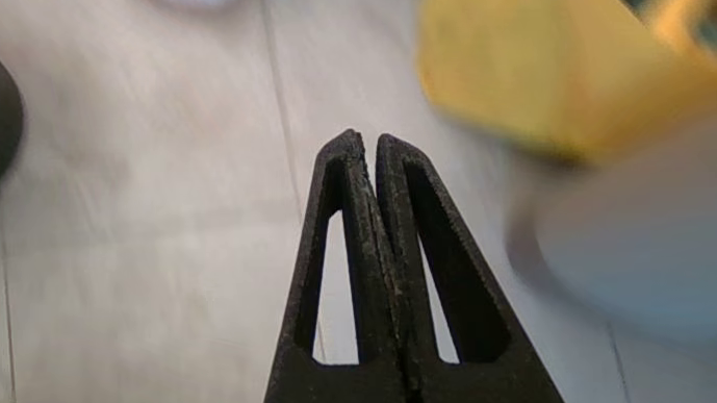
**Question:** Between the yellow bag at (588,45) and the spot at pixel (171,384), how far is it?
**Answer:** approx 48.4 centimeters

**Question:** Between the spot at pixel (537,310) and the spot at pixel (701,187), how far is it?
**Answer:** approx 32.0 centimeters

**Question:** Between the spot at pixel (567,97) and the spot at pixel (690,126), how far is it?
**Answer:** approx 13.6 centimeters

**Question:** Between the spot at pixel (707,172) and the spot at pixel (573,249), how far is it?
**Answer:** approx 18.4 centimeters

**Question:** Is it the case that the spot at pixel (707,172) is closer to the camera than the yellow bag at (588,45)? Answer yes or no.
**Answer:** yes

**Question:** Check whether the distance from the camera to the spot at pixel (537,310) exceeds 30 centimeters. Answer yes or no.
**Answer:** yes

